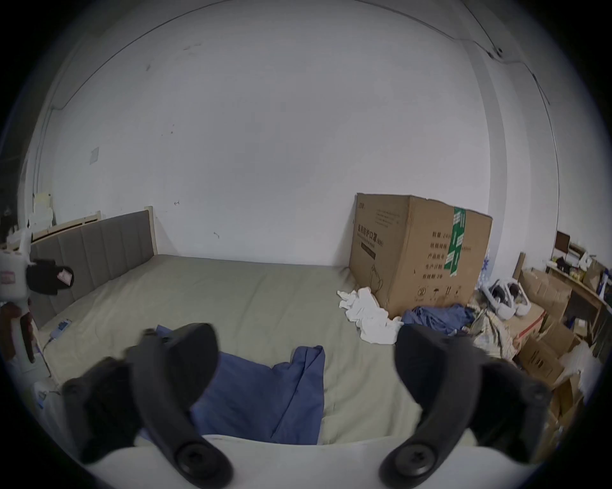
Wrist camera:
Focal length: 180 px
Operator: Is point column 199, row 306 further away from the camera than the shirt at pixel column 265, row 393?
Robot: Yes.
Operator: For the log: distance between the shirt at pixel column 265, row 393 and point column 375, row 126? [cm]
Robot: Best guess: 144.3 centimetres.
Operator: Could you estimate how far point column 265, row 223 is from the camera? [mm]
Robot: Roughly 1150 millimetres.
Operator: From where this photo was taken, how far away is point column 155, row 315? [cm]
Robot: Close to 51.6 centimetres.
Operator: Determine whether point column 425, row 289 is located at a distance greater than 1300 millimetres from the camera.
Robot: No.
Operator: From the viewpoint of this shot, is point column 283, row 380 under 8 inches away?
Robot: No.
